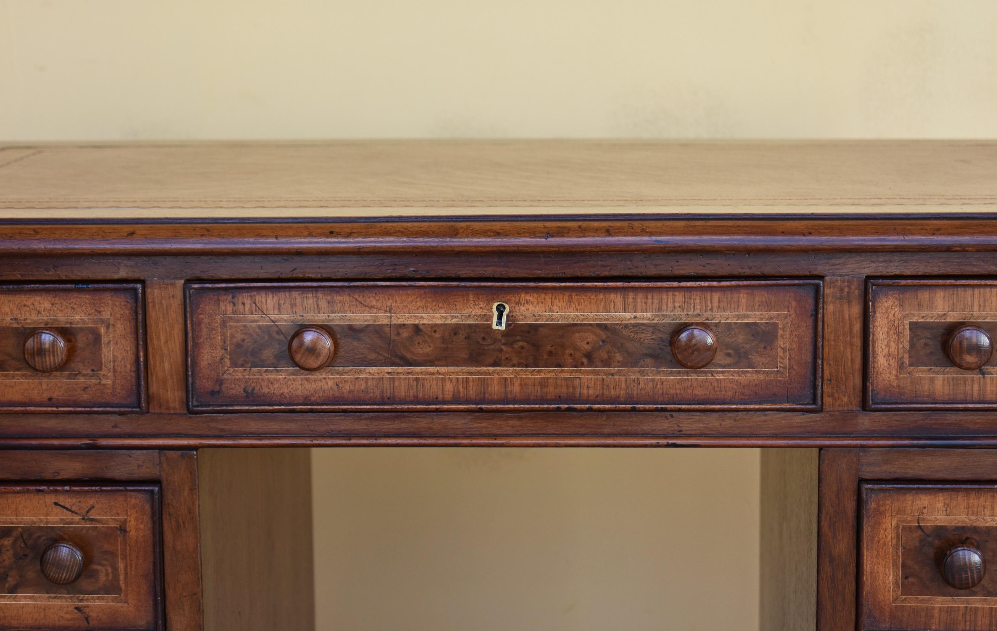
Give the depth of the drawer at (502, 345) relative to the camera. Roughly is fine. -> 33 inches
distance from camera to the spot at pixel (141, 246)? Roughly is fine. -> 33 inches
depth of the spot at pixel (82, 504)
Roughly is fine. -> 34 inches
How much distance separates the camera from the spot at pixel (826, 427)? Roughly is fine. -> 33 inches
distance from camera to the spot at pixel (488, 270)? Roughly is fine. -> 33 inches
